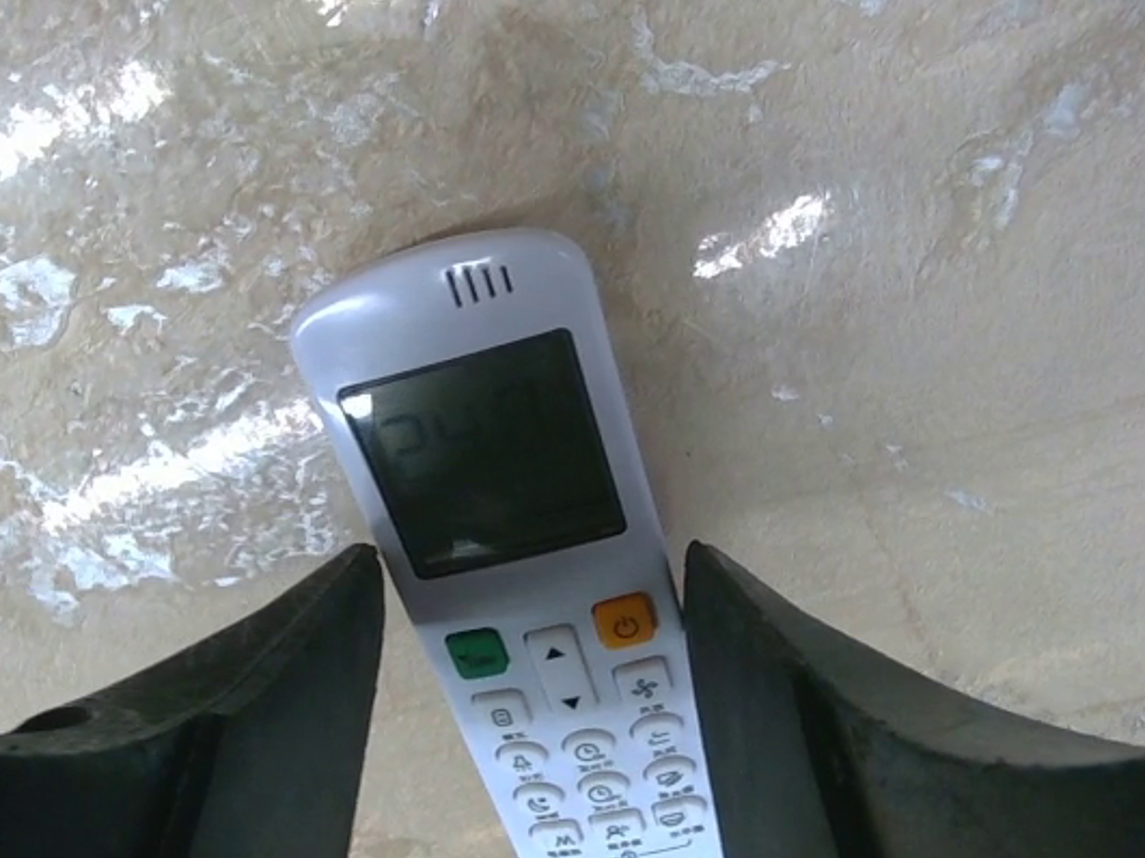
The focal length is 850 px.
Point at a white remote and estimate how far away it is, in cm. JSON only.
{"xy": [460, 363], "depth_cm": 12.3}
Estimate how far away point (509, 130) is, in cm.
13.1
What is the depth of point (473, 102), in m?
0.129
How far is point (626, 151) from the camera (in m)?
0.133
